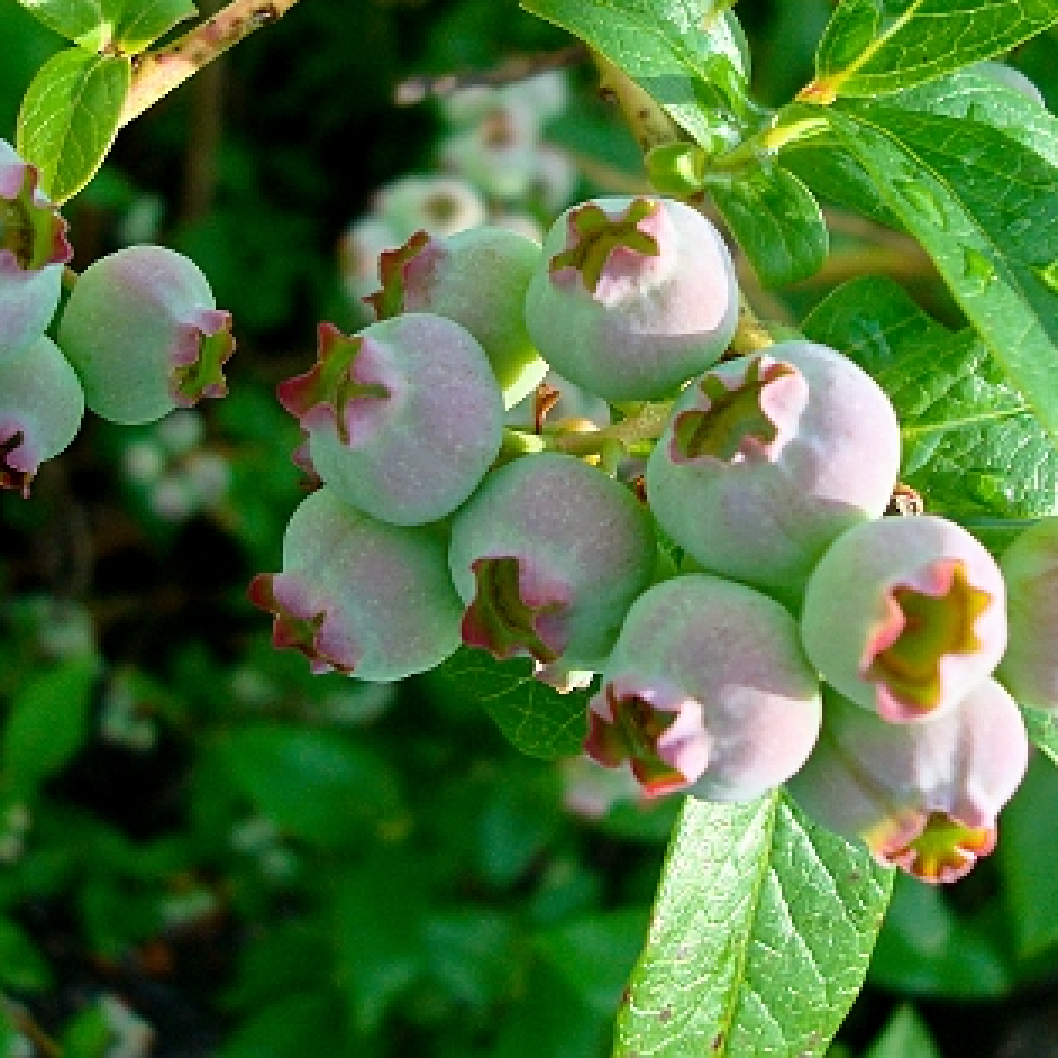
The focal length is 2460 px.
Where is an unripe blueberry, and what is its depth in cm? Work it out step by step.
Pixel: (773, 463)
Endpoints: (675, 540), (874, 382)
Size in the image = √((874 - 675)² + (540 - 382)²) = 254 px
True size ≈ 1.3 cm
Distance = focal length × true size / size in the image = 2460 × 1.3 / 254 = 12.6 cm
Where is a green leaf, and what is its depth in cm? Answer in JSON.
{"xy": [1029, 281], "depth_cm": 12.8}
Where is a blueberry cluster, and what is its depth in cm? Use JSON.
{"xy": [689, 537], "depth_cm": 12.4}
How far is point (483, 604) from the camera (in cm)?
12.6
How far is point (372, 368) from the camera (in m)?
0.128
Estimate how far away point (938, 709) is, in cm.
11.9
